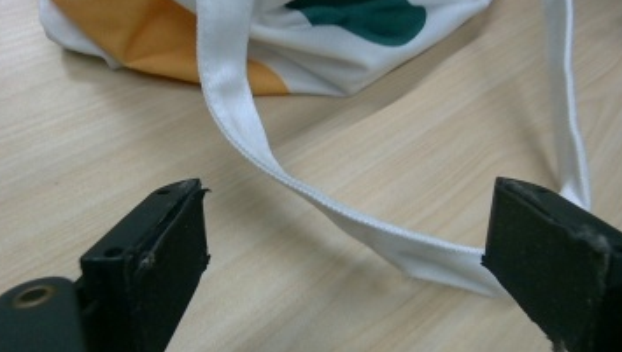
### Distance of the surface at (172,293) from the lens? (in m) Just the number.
0.078

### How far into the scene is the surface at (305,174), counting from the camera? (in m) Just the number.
0.181

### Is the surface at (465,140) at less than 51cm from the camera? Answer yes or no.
Yes

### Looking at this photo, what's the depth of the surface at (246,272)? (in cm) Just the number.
14.9

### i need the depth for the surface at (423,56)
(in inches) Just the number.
9.8

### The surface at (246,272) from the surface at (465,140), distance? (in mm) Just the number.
136

